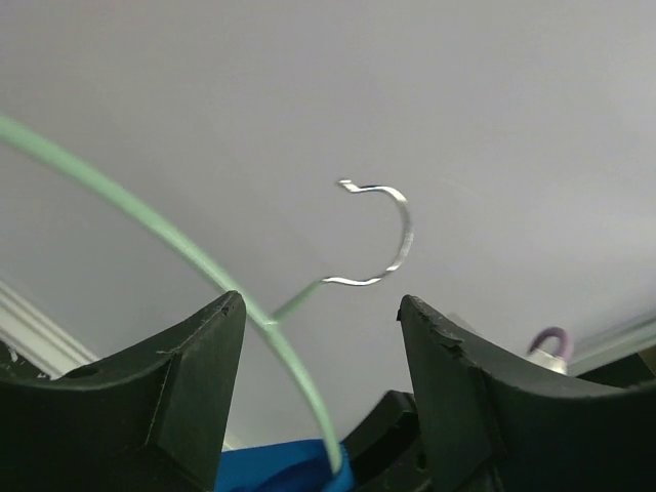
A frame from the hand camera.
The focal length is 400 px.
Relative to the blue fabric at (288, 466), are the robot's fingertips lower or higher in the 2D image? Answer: Higher.
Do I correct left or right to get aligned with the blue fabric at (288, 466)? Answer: Left.
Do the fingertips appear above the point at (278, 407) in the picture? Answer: Yes.
